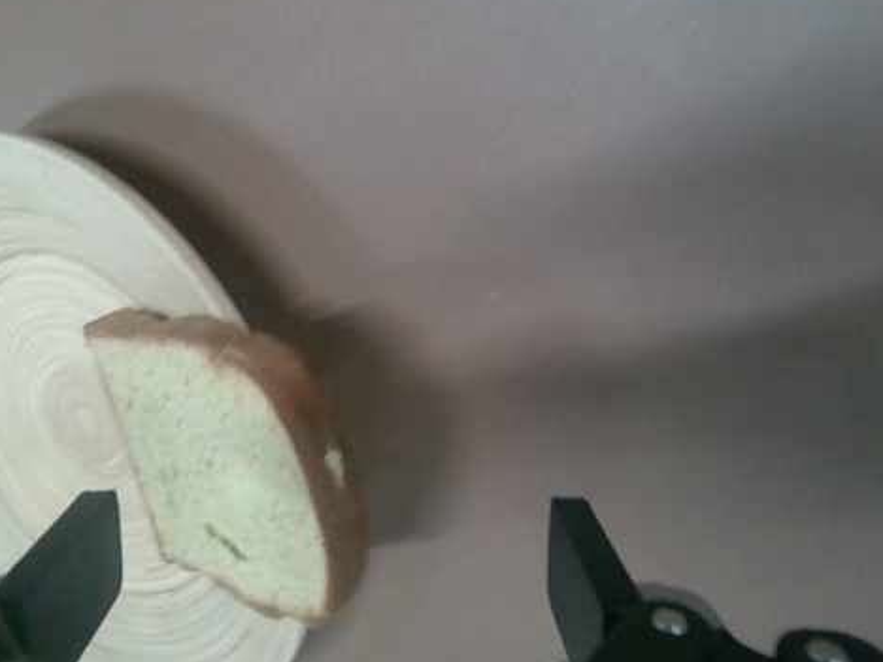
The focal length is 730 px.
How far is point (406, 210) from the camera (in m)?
0.27
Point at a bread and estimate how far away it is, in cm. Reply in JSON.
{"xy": [231, 430], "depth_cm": 24.8}
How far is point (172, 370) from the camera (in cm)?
26.6
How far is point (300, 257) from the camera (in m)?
0.30
